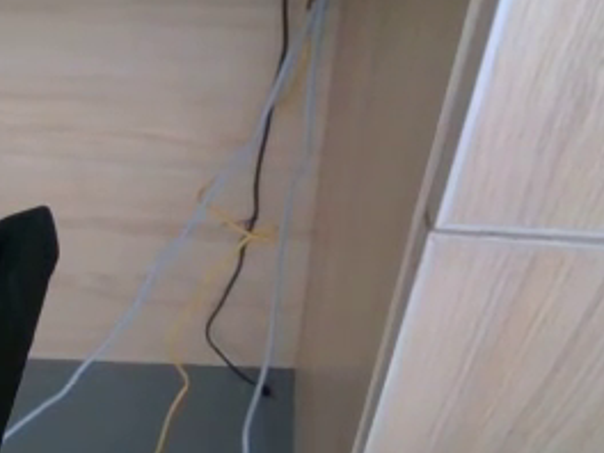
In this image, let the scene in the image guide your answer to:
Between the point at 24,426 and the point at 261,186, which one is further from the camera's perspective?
the point at 24,426

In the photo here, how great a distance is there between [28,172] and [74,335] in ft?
1.05

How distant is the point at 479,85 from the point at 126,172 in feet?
2.25

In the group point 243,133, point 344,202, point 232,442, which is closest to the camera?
point 344,202

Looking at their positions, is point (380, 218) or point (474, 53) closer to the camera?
point (474, 53)

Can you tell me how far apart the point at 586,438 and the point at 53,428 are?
84.3 centimetres

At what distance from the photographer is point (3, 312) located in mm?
107

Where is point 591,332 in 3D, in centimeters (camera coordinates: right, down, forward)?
(16.7, 6.3, 43.9)

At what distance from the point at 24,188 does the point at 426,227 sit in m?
0.71

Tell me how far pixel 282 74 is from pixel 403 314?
17.58 inches

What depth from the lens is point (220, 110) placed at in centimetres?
86.7

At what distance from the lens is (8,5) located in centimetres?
78.9

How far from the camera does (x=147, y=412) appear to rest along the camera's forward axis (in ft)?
3.74

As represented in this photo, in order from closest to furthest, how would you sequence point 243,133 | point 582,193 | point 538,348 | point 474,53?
point 474,53 → point 582,193 → point 538,348 → point 243,133

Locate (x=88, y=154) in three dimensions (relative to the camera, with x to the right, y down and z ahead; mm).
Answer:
(-256, -82, 918)

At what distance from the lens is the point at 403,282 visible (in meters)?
0.42

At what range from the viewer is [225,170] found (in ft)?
3.04

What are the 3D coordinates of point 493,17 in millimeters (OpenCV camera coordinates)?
(71, -77, 290)

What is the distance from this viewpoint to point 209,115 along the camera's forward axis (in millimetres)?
873

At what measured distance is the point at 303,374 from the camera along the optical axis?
1.01m

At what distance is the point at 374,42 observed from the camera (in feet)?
1.74

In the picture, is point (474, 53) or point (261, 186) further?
point (261, 186)
